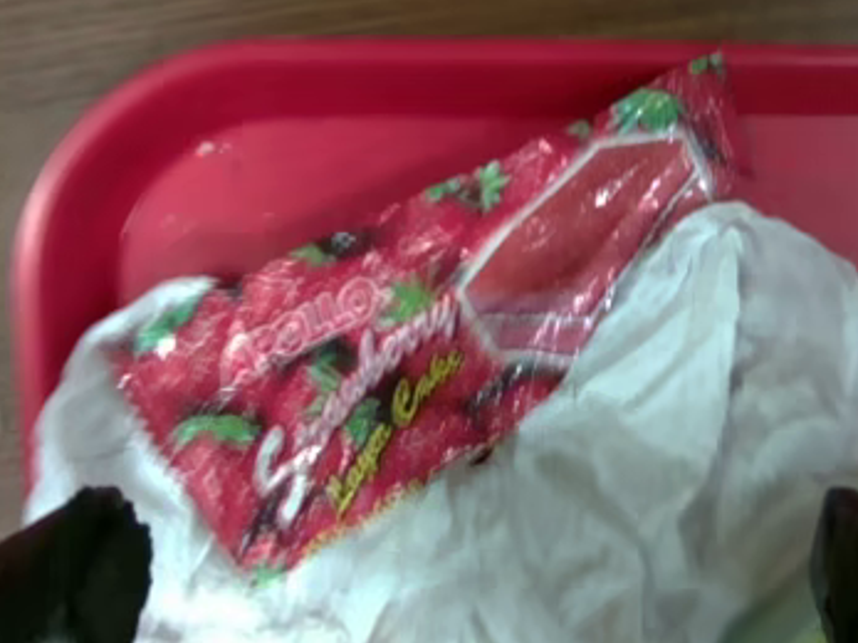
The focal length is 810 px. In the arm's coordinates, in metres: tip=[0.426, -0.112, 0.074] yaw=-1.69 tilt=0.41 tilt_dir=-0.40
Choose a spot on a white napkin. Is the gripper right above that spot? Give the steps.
White napkin: at (564, 572)
Spot straight below the gripper: (435, 389)
Error right in the image ≈ 0.024 m
Error up in the image ≈ -0.033 m
Image right, in the arm's axes = (cos(yaw), sin(yaw)) = (cos(-1.69), sin(-1.69)) = (-0.119, -0.993)
Image up, in the arm's axes = (-sin(yaw), cos(yaw)) = (0.993, -0.119)
Move = error right × image right + error up × image up = 0.024 × (-0.119, -0.993) + (-0.033) × (0.993, -0.119) = (-0.036, -0.020) m
Target = tip + move = (0.426, -0.112) + (-0.036, -0.020) = (0.390, -0.132) m
Length of the move = √((-0.036)² + (-0.020)²) = 0.041 m
Lined up (within 0.02 m)? 0.041 ≥ 0.02, so no
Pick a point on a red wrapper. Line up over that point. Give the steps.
Red wrapper: at (349, 369)
Spot straight below the gripper: (435, 389)
Error right in the image ≈ -0.018 m
Error up in the image ≈ 0.004 m
Image right, in the arm's axes = (cos(yaw), sin(yaw)) = (cos(-1.69), sin(-1.69)) = (-0.119, -0.993)
Image up, in the arm's axes = (-sin(yaw), cos(yaw)) = (0.993, -0.119)
Move = error right × image right + error up × image up = -0.018 × (-0.119, -0.993) + 0.004 × (0.993, -0.119) = (0.006, 0.017) m
Target = tip + move = (0.426, -0.112) + (0.006, 0.017) = (0.432, -0.095) m
Length of the move = √(0.006² + 0.017²) = 0.018 m
Lined up before the move (within 0.02 m)? 0.018 < 0.02, so yes
